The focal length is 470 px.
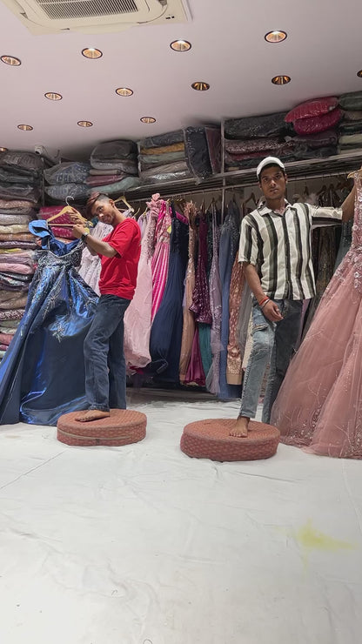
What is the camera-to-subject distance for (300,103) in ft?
10.6

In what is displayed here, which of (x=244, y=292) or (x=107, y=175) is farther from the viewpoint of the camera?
(x=107, y=175)

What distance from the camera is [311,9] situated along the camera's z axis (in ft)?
7.45

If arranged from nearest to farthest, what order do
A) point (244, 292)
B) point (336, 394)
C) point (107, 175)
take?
point (336, 394)
point (244, 292)
point (107, 175)

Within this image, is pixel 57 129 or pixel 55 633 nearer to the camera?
pixel 55 633

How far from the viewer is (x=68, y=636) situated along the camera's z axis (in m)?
0.88

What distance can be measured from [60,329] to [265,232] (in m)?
1.33

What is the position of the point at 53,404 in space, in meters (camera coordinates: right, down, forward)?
(-0.74, 0.48, 2.73)

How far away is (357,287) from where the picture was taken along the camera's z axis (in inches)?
88.4

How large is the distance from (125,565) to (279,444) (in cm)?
123

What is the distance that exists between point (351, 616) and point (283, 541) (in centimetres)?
32

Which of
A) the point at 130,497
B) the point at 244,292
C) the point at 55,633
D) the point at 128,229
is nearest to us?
the point at 55,633

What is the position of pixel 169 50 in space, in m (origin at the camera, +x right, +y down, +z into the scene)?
(-0.07, -1.52, 2.63)

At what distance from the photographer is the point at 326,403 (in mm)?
2117

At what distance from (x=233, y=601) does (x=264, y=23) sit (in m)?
2.55

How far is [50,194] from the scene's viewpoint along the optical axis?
13.8 ft

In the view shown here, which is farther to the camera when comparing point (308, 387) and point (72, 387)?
point (72, 387)

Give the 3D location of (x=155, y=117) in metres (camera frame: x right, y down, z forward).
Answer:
(-0.19, -1.54, 3.52)

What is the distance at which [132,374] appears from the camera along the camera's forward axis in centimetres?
346

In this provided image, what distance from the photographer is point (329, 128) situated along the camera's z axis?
10.2ft

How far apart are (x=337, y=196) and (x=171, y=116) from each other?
4.41ft

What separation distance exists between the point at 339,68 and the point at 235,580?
112 inches

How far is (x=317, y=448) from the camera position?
2041 millimetres
